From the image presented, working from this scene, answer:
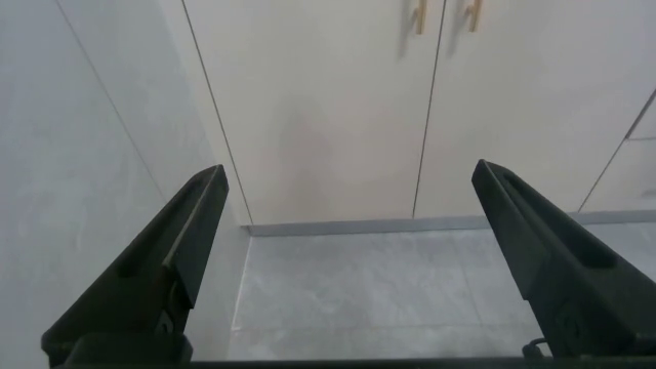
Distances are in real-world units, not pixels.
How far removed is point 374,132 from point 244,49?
28.5 centimetres

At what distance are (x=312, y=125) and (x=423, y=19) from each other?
0.266 m

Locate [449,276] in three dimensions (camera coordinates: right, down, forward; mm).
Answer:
(305, 212, 812)

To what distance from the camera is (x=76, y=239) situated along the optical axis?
13.28 inches

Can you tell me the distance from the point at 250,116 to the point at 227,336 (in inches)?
19.04

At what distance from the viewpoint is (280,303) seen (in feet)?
2.573

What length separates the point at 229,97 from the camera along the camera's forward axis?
597 mm

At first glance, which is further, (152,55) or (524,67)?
(524,67)

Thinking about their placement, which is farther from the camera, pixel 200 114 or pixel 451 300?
pixel 451 300

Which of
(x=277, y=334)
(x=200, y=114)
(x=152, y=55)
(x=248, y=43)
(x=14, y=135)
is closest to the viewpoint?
(x=14, y=135)

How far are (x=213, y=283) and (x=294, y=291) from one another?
0.210 meters

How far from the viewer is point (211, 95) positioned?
1.948 feet

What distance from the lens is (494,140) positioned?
0.668m

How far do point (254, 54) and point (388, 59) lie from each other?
22.9 centimetres

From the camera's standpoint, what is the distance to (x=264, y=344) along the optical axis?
720 mm

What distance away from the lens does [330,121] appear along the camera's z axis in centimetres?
63.3

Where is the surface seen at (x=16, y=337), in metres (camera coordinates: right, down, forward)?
(-0.263, 0.124, 0.270)

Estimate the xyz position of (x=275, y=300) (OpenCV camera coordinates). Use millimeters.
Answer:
(-126, 265, 788)

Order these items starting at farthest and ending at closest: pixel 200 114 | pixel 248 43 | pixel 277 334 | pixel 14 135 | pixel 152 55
1. pixel 277 334
2. pixel 200 114
3. pixel 248 43
4. pixel 152 55
5. pixel 14 135

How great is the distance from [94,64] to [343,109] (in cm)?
39.0

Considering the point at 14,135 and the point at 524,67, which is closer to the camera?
the point at 14,135

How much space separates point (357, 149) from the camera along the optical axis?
26.63 inches

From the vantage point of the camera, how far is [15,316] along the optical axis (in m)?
0.269
